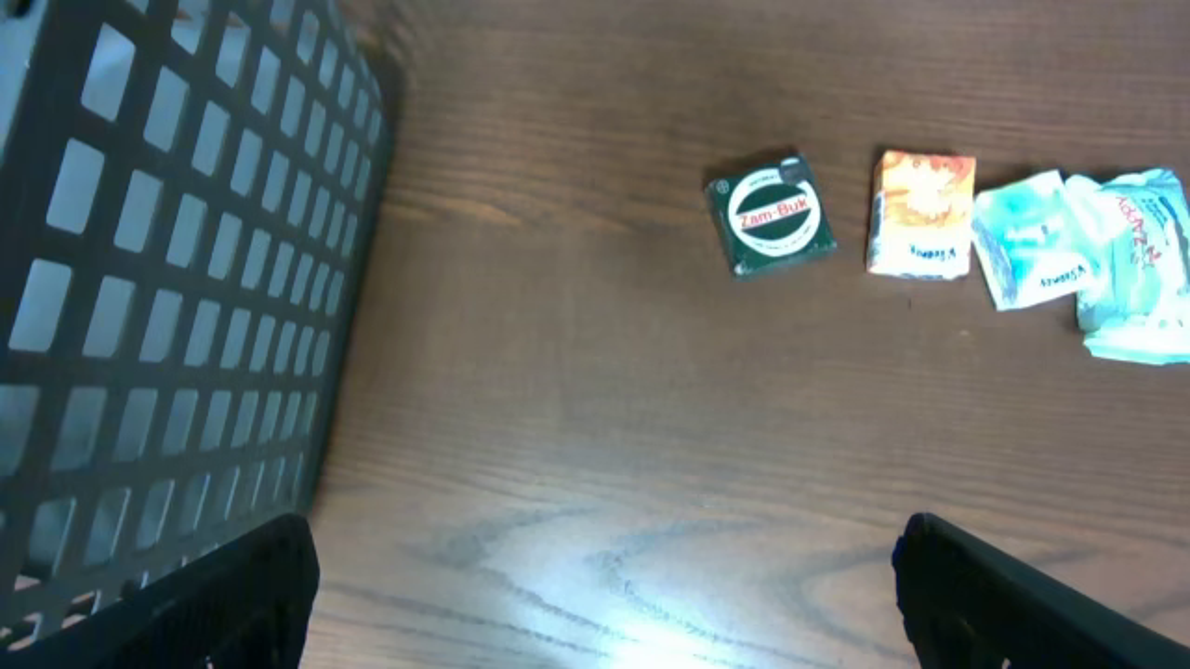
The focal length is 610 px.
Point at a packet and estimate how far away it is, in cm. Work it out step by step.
Position in the image: (1034, 244)
Endpoints: (1016, 185), (1052, 298)
Size in pixels = sqrt((1052 - 1016)^2 + (298 - 185)^2) = 119 px
Actual size ≈ 7.1 cm
Depth = focal length * actual size / size in pixels = 610 * 7.1 / 119 = 36.4 cm
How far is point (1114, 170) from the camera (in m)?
0.386
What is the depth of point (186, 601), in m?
0.071
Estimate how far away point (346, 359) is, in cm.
40.4
